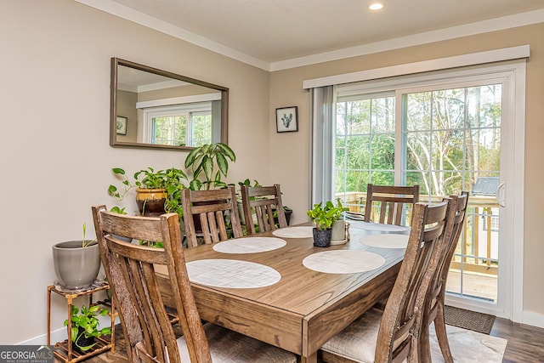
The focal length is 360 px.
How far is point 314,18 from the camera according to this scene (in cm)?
298

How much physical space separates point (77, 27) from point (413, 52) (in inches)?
111

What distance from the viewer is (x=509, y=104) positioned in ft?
9.66

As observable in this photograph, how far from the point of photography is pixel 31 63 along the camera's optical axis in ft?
7.55

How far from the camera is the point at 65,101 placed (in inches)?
97.4

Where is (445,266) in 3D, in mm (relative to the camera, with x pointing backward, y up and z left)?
(-2039, -483, -988)

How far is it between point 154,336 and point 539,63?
10.8 feet

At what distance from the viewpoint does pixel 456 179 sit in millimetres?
3232

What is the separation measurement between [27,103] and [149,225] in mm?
1852

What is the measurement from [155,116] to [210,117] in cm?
64

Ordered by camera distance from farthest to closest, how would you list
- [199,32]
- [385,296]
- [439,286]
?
[199,32], [439,286], [385,296]

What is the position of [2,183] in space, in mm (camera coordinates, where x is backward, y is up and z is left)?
(-2182, -10, 1637)

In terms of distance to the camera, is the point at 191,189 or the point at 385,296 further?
the point at 191,189

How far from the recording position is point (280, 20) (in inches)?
120

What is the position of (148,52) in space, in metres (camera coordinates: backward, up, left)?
(-2.99, 1.08, 1.03)

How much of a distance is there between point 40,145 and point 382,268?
7.29 feet

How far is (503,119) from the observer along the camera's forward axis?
2.98 metres

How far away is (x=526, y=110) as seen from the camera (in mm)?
2863

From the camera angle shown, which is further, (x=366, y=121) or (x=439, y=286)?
(x=366, y=121)

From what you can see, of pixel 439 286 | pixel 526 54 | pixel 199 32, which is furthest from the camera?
pixel 199 32

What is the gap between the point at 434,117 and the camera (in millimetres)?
3326

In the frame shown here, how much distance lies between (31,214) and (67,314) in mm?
760

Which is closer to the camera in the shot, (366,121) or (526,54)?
(526,54)
